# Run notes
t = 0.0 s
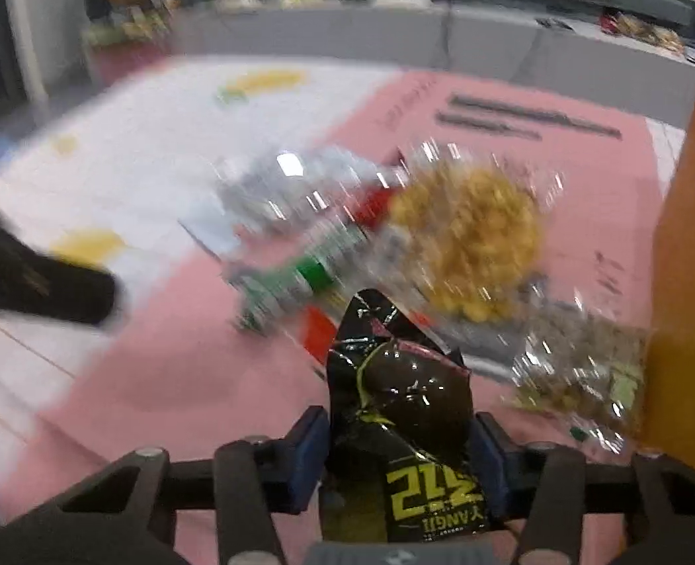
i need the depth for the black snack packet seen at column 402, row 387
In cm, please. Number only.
13.6
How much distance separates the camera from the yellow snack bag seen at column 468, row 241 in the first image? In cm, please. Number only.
24.3
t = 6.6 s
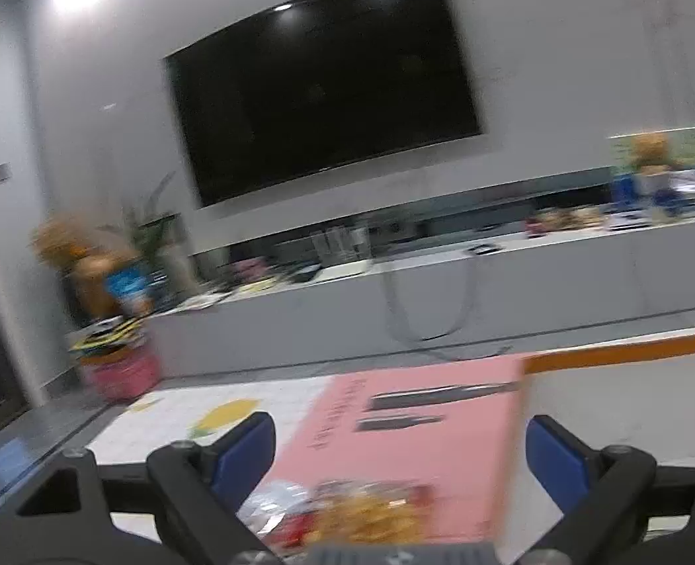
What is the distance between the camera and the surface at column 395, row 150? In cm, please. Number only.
167.6
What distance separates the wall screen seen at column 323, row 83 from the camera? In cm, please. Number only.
168.2
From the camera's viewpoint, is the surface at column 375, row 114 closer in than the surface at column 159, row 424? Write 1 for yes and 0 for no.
0
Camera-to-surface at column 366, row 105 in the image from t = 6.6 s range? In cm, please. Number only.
166.1
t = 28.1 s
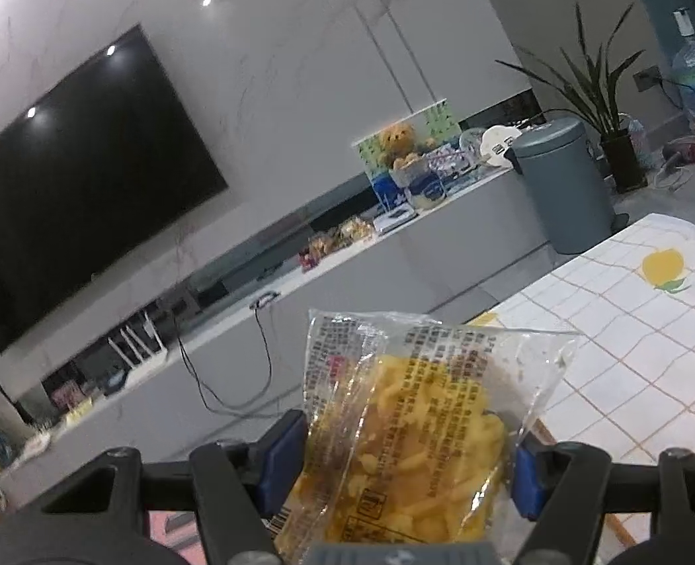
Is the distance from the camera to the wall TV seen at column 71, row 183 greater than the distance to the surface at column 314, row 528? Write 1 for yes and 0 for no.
1
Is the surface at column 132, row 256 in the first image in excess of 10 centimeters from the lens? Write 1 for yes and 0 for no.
1
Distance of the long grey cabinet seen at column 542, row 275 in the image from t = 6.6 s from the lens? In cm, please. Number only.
147.5
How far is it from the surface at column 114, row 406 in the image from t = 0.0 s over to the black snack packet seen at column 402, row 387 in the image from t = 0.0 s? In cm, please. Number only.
14.2
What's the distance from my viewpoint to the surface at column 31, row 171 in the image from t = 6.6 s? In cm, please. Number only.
237.2
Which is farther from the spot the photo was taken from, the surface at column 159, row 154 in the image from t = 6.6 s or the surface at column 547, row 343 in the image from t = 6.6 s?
surface at column 159, row 154 in the image from t = 6.6 s
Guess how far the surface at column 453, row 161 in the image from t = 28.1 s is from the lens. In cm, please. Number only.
163.5
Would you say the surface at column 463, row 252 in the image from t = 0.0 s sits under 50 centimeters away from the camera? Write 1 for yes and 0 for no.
1
